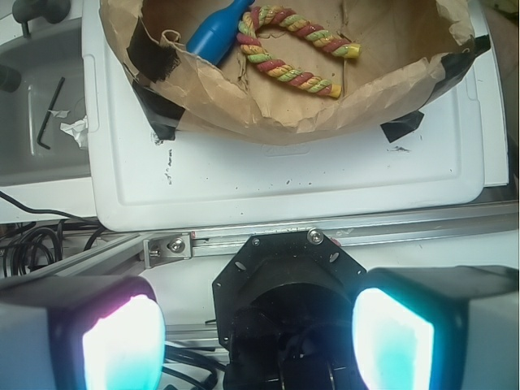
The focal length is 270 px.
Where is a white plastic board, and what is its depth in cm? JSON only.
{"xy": [284, 179], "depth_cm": 27.5}
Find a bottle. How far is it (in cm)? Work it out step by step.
Location: (215, 31)
Edges: (207, 18), (236, 34)
Apparent size = sqrt((236 - 207)^2 + (34 - 18)^2) = 33 px
True size ≈ 3.3 cm
Distance = focal length * true size / apparent size = 270 * 3.3 / 33 = 27.0 cm
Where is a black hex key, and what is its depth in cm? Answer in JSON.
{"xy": [48, 114], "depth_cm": 29.7}
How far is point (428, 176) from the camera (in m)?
0.27
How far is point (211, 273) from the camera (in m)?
0.28
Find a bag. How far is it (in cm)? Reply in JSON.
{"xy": [268, 122], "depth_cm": 16.5}
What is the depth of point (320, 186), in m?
0.27
